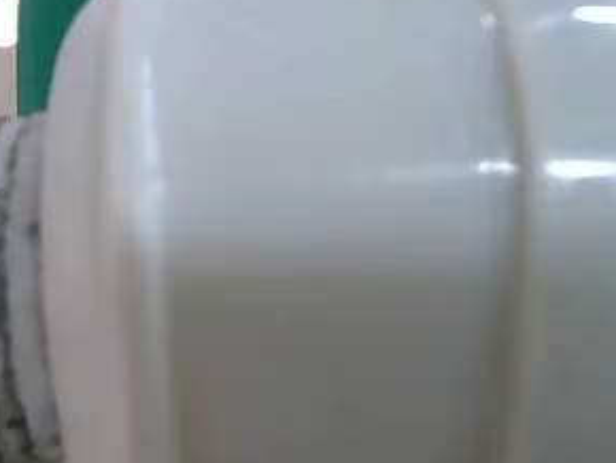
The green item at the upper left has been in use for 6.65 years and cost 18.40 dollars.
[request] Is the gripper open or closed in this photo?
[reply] The gripper's state cannot be determined, as no fingers or jaws are clearly visible.
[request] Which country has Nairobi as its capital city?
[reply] Nairobi is the capital city of Kenya.
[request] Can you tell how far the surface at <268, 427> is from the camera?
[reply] 4.9 centimetres
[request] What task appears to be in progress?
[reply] The task cannot be determined, because the view is a blurred close-up of a single surface.
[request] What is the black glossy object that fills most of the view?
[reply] It is whitish, not black; its identity is unclear.
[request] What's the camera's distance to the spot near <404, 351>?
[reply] 5.0 centimetres
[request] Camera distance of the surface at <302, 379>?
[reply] 4.9 centimetres
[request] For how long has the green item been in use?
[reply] The green item has been in use for 6.65 years.
